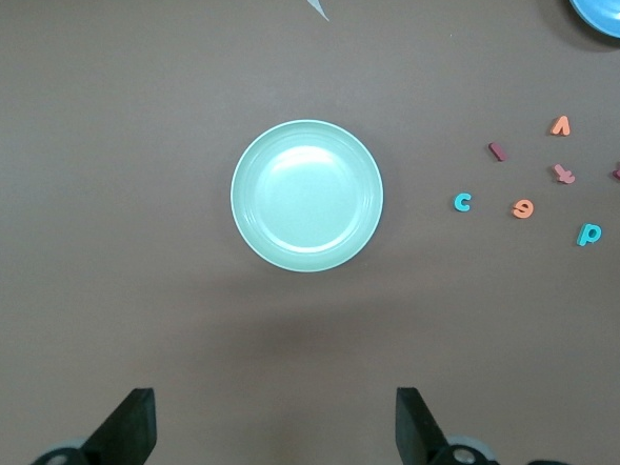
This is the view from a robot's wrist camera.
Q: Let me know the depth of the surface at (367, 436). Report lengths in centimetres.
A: ~61 cm
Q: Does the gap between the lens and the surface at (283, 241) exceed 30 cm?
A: yes
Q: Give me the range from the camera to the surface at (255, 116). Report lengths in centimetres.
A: ~54 cm
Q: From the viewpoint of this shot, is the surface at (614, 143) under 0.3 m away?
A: no
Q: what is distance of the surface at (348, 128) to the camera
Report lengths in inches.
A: ~22 in
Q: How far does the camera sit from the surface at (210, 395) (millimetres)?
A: ~595 mm
